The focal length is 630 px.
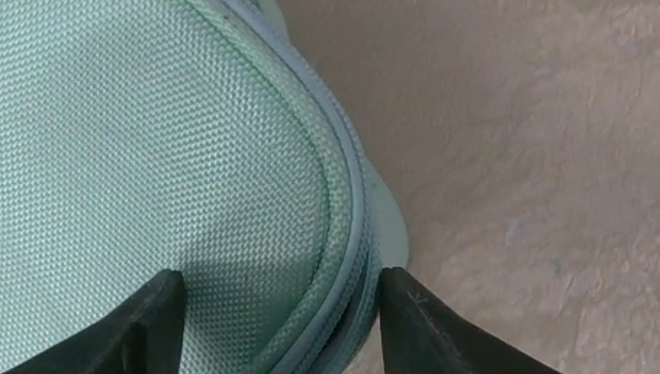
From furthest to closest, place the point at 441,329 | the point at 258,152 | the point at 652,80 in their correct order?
the point at 652,80 → the point at 258,152 → the point at 441,329

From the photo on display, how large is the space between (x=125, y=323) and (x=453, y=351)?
0.053m

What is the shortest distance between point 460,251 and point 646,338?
6.4 cm

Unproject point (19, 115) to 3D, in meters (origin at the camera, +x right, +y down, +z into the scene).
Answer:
(-0.075, -0.017, 0.148)

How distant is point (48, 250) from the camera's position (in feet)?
0.488

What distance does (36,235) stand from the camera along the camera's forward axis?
0.149 metres

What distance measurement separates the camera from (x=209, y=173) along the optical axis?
141 mm

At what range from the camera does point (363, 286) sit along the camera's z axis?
14.1 cm

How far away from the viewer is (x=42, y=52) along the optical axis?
0.478 ft

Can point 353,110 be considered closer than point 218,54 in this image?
No

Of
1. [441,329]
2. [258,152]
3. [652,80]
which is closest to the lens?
[441,329]

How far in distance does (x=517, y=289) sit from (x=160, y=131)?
132 mm

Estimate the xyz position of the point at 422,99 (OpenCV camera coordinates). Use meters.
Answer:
(0.031, -0.030, 0.219)

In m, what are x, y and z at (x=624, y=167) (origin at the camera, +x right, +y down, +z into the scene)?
(0.093, -0.006, 0.207)

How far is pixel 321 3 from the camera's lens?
225mm

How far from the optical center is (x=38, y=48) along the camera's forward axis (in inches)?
5.74

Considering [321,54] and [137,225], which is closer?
[137,225]

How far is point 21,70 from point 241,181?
0.199 feet

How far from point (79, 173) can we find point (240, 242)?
0.141ft

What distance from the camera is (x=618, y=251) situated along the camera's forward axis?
20.8cm

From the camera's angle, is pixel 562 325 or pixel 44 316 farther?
pixel 562 325

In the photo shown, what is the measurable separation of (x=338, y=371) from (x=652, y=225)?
12.1cm

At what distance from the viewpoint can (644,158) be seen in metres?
0.206
